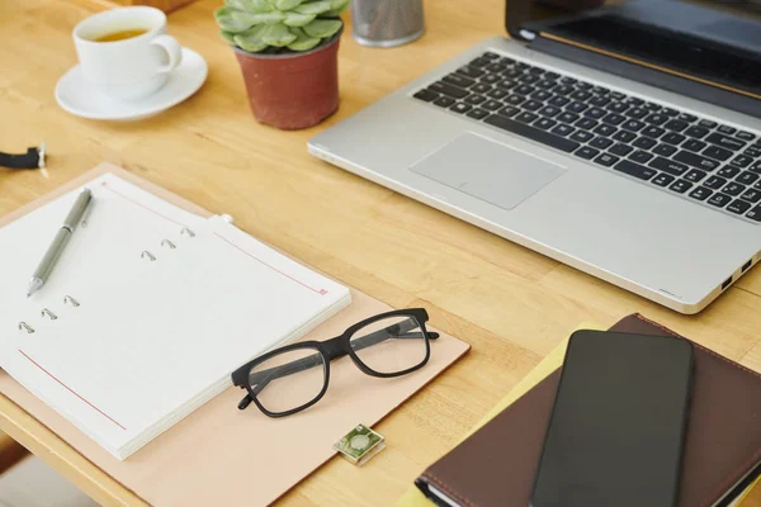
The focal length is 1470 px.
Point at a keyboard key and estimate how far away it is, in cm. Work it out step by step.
Location: (532, 133)
Endpoints: (487, 118), (577, 147)
Apparent span = sqrt((577 - 487)**2 + (147 - 118)**2) = 95 px
True span ~ 8.3 cm
Depth = focal length * true span / apparent span = 1470 * 8.3 / 95 = 128.4 cm
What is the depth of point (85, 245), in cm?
121.9
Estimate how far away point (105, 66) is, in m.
1.37
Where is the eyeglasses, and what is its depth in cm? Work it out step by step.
Location: (313, 359)
Endpoints: (240, 402), (438, 333)
Apparent span = sqrt((438 - 240)**2 + (402 - 333)**2) = 210 px
True span ~ 15.5 cm
Depth = focal length * true span / apparent span = 1470 * 15.5 / 210 = 108.5 cm
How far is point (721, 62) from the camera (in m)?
1.29
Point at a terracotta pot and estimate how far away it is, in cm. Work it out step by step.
Location: (293, 85)
Endpoints: (247, 90), (338, 79)
Apparent span = sqrt((338 - 247)**2 + (90 - 79)**2) = 92 px
True span ~ 8.3 cm
Depth = focal length * true span / apparent span = 1470 * 8.3 / 92 = 132.6 cm
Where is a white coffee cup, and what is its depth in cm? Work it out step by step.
Location: (127, 55)
Endpoints: (75, 44), (182, 58)
Apparent span = sqrt((182 - 75)**2 + (58 - 44)**2) = 108 px
True span ~ 10.1 cm
Depth = focal length * true span / apparent span = 1470 * 10.1 / 108 = 137.5 cm
